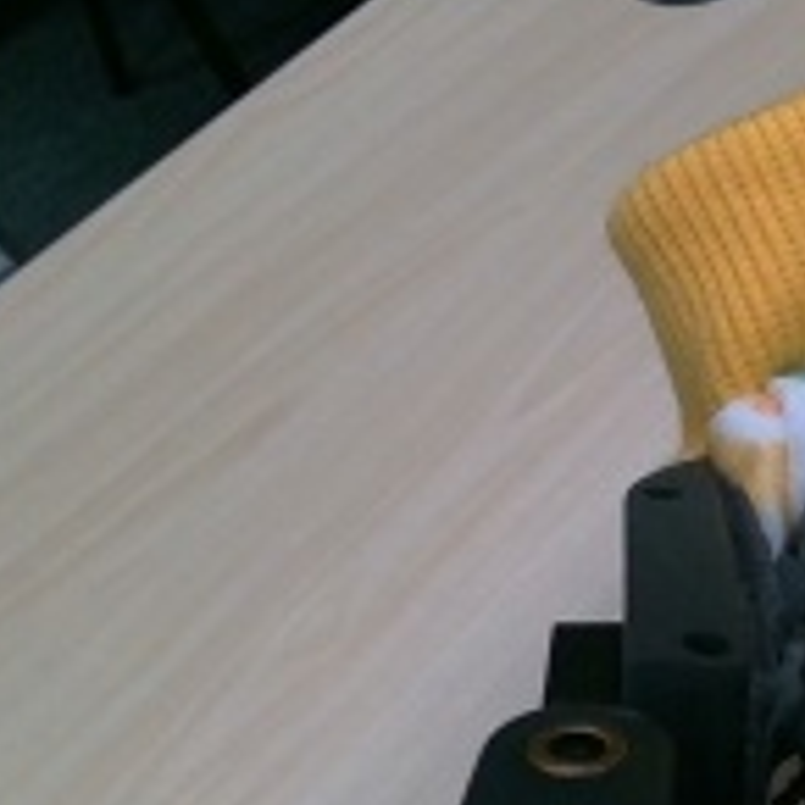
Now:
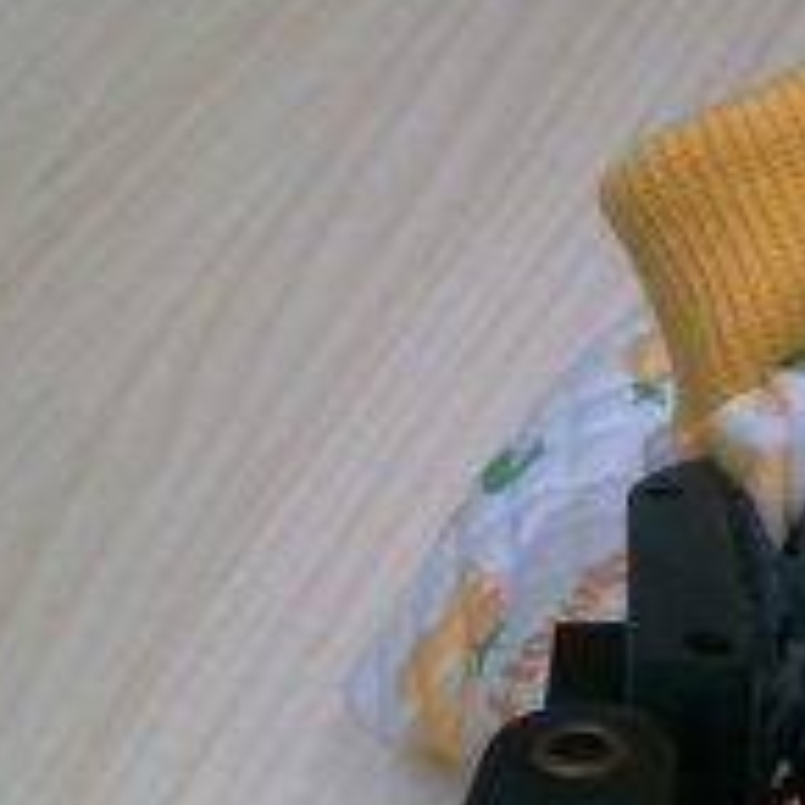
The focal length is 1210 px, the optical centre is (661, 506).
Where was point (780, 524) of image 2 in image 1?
moved
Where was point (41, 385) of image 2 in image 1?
[516, 618]
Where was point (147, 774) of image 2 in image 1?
out of view
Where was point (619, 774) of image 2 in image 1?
on the gripper
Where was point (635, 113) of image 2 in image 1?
out of view
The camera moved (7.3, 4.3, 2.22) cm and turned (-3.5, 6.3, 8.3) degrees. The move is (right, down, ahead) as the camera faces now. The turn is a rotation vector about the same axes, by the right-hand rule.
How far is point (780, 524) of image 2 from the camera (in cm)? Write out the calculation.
Match in image 1: it moved, so can't triangulate
Depth by eye ≈ 10.5 cm
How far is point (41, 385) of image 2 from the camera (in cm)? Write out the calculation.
Match in image 1: (516, 618)
Lens distortion: small
Corrected for the turn = (516, 618) rotated by (3.5, -6.3, -8.3) degrees = (393, 575)
Shift in x = 393 - 41 = 352 px
Pixels from centre = 393 - 661 = -268 px
Depth = (focal length × move right - pixels from centre × move ahead) / shift = (1210 × 7.3 - (-268) × 2.22) / 352 = (8833 - (-594.96)) / 352 = 9427.96 / 352 = 26.8 cm
